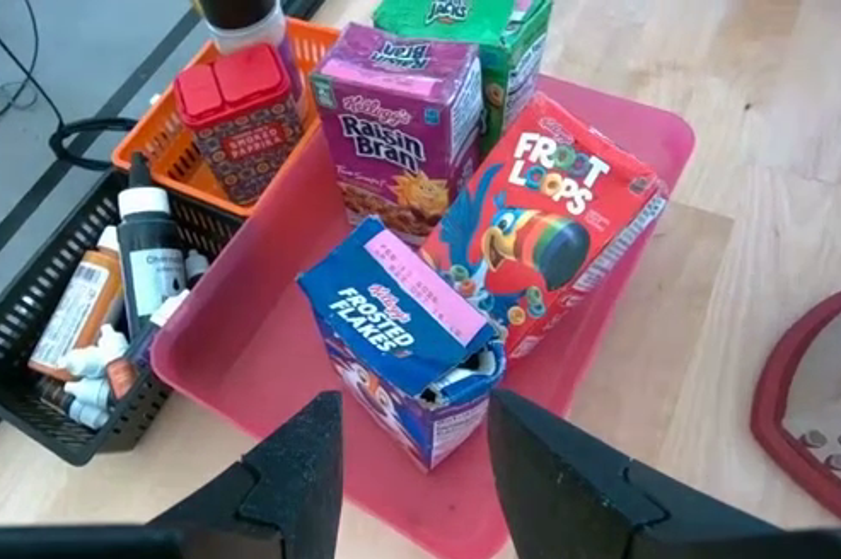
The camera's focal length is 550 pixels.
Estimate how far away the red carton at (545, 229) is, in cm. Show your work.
True size ≈ 7.9 cm
Endpoints: (480, 166), (599, 281)
Size in the image = √((599 − 480)² + (281 − 166)²) = 165 px
Distance = focal length × true size / size in the image = 550 × 7.9 / 165 = 26.3 cm
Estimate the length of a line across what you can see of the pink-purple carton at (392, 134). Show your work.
True size ≈ 8.1 cm
Endpoints: (322, 121), (476, 151)
Size in the image = √((476 − 322)² + (151 − 121)²) = 157 px
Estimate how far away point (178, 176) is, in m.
0.384
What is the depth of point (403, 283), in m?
0.205
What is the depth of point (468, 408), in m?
0.200
